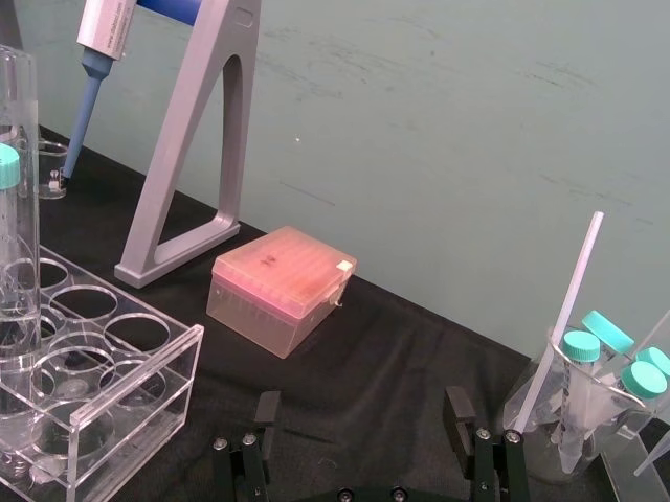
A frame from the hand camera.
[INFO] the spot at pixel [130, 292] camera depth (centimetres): 33.7
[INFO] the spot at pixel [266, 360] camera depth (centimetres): 32.2
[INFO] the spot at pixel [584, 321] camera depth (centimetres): 30.4
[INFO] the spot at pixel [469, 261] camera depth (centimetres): 72.3
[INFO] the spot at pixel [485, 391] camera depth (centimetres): 37.6
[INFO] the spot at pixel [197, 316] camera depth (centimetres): 34.0
